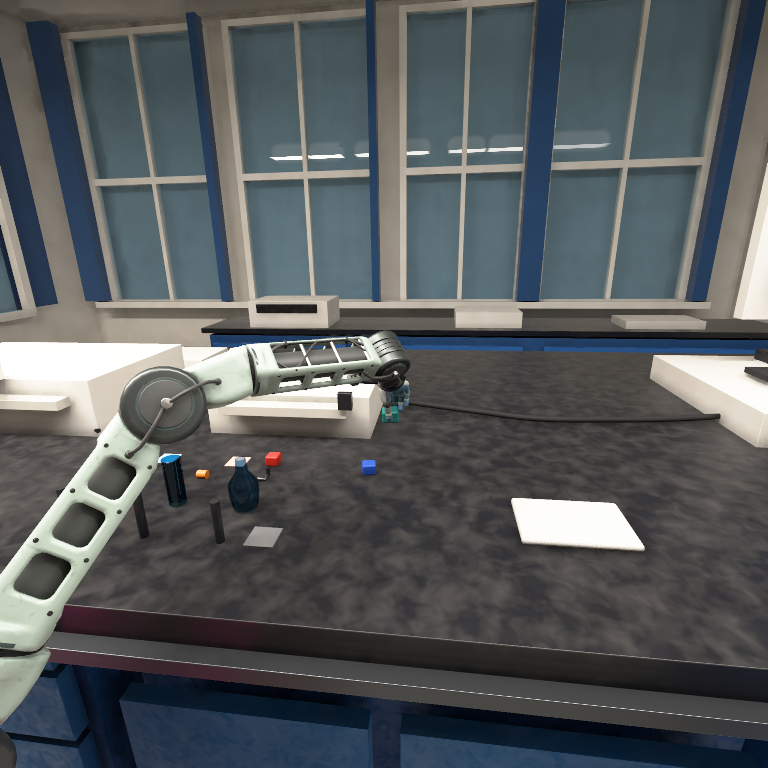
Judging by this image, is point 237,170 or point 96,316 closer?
point 237,170

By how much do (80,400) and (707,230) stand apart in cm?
455.9

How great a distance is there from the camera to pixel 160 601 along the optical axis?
28.36 inches

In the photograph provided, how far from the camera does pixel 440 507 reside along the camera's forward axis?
964 mm

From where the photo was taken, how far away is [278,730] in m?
0.861

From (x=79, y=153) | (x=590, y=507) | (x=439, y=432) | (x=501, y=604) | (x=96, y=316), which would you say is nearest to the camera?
(x=501, y=604)

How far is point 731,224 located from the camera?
3960mm

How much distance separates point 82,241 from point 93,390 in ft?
13.251

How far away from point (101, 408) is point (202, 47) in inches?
155.64

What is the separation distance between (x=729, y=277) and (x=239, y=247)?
15.519 feet

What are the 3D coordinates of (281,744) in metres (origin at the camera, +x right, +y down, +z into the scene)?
(-0.202, 0.711, 0.872)

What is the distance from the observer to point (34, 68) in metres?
4.150

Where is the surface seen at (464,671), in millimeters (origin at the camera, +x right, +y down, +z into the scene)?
(119, 426, 656)

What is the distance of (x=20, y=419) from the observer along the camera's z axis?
4.502 ft

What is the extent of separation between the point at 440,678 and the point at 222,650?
1.124ft

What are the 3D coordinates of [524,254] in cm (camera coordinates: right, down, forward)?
(125.8, -115.9, 395.8)

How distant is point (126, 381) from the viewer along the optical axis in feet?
4.811

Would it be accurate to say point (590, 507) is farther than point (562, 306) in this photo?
No

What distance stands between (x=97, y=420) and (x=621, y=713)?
56.98 inches

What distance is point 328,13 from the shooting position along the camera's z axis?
369.3cm

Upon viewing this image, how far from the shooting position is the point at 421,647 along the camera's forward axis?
25.66 inches

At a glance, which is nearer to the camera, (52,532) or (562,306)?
(52,532)

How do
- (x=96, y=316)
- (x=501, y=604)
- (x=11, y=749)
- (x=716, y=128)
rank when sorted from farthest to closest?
(x=96, y=316) → (x=716, y=128) → (x=501, y=604) → (x=11, y=749)
